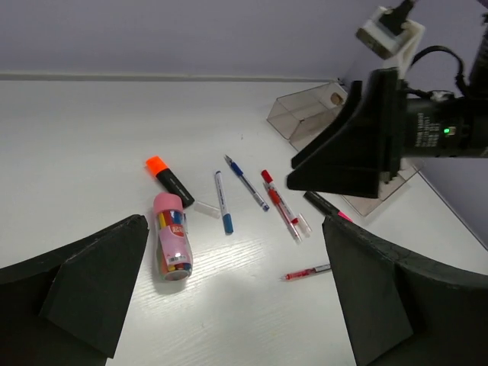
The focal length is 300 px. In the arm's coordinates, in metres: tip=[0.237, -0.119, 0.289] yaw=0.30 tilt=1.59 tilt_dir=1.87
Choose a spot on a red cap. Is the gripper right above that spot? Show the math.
Red cap: pixel (264, 174)
Going straight down, the gripper lands at: (167, 345)
Gap right in the picture ~ 0.136 m
Gap up in the picture ~ 0.304 m
Picture right, in the arm's axes = (cos(yaw), sin(yaw)) = (cos(0.30), sin(0.30)) = (0.955, 0.296)
Picture up, in the arm's axes = (-sin(yaw), cos(yaw)) = (-0.296, 0.955)
Move = gap right * picture right + gap up * picture up = 0.136 * (0.955, 0.296) + 0.304 * (-0.296, 0.955) = (0.040, 0.331) m
Goal = tip + move = (0.237, -0.119) + (0.040, 0.331) = (0.277, 0.212) m
Length of the move = sqrt(0.040**2 + 0.331**2) = 0.333 m
Lined up (within 0.02 m)? 0.333 >= 0.02, so no
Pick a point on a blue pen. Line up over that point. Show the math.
Blue pen: pixel (260, 200)
Going straight down, the gripper lands at: (167, 345)
Gap right in the picture ~ 0.125 m
Gap up in the picture ~ 0.243 m
Picture right, in the arm's axes = (cos(yaw), sin(yaw)) = (cos(0.30), sin(0.30)) = (0.955, 0.296)
Picture up, in the arm's axes = (-sin(yaw), cos(yaw)) = (-0.296, 0.955)
Move = gap right * picture right + gap up * picture up = 0.125 * (0.955, 0.296) + 0.243 * (-0.296, 0.955) = (0.047, 0.269) m
Goal = tip + move = (0.237, -0.119) + (0.047, 0.269) = (0.284, 0.150) m
Length of the move = sqrt(0.047**2 + 0.269**2) = 0.273 m
Lined up before the move (within 0.02 m)? 0.273 >= 0.02, so no
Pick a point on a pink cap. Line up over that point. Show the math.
Pink cap: pixel (165, 201)
Going straight down, the gripper lands at: (167, 345)
Gap right in the picture ~ -0.036 m
Gap up in the picture ~ 0.175 m
Picture right, in the arm's axes = (cos(yaw), sin(yaw)) = (cos(0.30), sin(0.30)) = (0.955, 0.296)
Picture up, in the arm's axes = (-sin(yaw), cos(yaw)) = (-0.296, 0.955)
Move = gap right * picture right + gap up * picture up = -0.036 * (0.955, 0.296) + 0.175 * (-0.296, 0.955) = (-0.086, 0.156) m
Goal = tip + move = (0.237, -0.119) + (-0.086, 0.156) = (0.151, 0.037) m
Length of the move = sqrt((-0.086)**2 + 0.156**2) = 0.178 m
Lined up before the move (within 0.02 m)? 0.178 >= 0.02, so no
